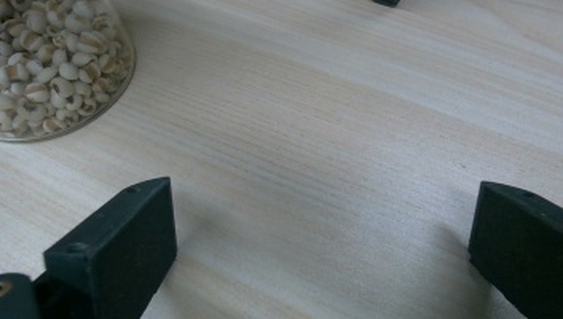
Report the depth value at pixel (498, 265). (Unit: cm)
7.7 centimetres
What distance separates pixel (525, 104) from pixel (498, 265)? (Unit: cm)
7.5 centimetres
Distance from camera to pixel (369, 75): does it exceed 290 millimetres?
no
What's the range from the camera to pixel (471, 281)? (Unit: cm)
9.4 centimetres
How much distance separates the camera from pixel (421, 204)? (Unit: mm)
105 millimetres
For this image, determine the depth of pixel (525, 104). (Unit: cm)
12.3 centimetres
